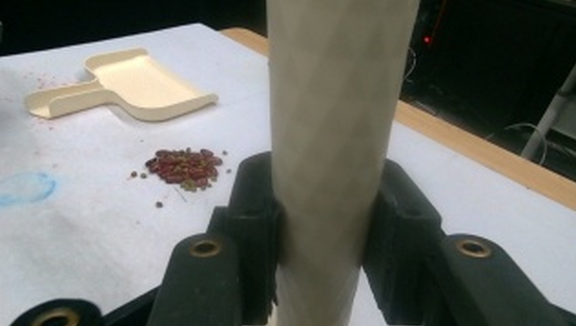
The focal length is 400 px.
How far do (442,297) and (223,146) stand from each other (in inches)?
14.48

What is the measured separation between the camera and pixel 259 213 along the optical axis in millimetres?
77

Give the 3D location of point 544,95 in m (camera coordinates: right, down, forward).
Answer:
(0.987, -0.259, 1.536)

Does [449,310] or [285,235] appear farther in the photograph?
[285,235]

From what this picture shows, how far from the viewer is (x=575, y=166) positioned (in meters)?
1.753

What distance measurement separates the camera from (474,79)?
5.969 ft

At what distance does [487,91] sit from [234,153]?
168.5 centimetres

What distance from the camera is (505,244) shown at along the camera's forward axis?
34.5 cm

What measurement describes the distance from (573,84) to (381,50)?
5.509 feet

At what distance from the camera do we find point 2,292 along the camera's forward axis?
256mm

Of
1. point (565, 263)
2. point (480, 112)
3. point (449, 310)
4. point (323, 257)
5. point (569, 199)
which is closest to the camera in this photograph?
point (449, 310)

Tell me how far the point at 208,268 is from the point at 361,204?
0.114 feet

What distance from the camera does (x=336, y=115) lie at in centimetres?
6.9

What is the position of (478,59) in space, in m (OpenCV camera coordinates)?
(0.849, -0.462, 1.782)

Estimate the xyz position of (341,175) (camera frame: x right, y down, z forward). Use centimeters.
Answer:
(1.0, 0.2, 7.6)

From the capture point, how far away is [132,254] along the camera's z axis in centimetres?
29.3

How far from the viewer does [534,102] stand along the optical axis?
1576 millimetres

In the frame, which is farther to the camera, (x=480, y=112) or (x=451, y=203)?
(x=480, y=112)

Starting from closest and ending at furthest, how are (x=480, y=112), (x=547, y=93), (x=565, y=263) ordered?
(x=565, y=263) < (x=547, y=93) < (x=480, y=112)

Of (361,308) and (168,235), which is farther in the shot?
(168,235)

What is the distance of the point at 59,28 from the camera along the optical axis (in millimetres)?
1045

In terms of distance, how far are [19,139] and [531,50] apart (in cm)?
174.2

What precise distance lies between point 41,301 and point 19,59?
0.416 metres
